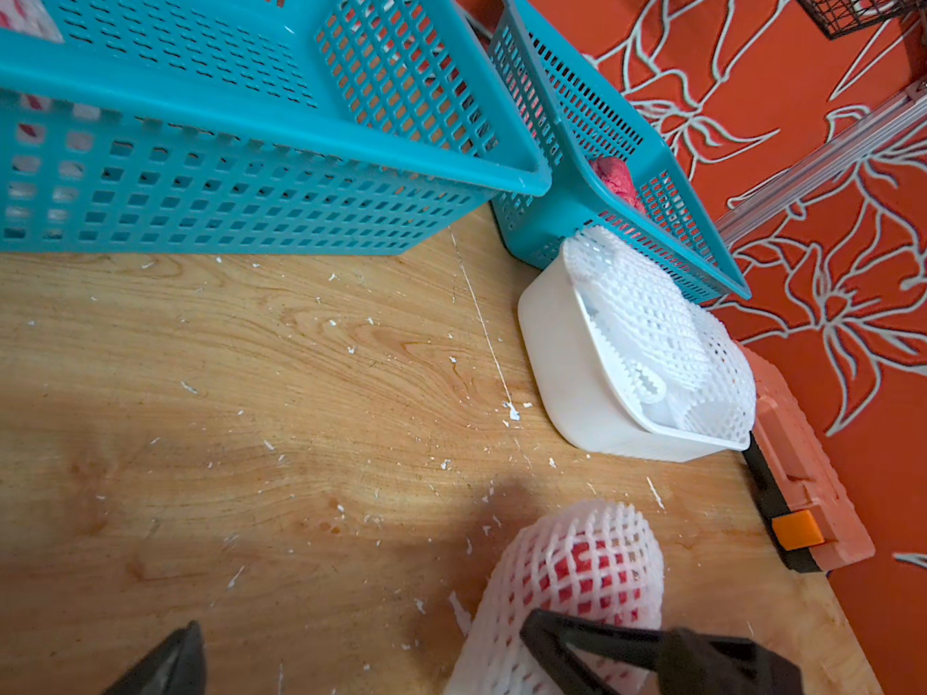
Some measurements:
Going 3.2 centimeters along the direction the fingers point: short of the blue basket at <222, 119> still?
yes
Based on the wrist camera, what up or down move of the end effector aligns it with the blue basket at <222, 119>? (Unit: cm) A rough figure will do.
Moving 9 centimeters up aligns it.
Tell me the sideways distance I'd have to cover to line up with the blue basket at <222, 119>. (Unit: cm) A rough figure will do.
I'd say 6 centimeters to the left.
